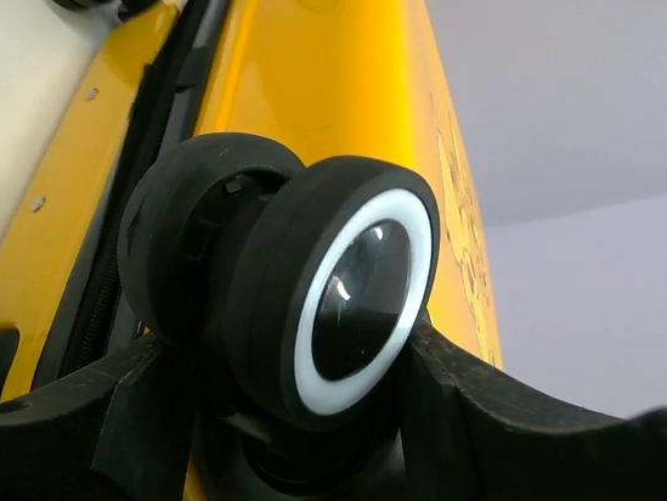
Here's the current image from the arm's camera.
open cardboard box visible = N.
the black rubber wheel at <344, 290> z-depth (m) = 0.101
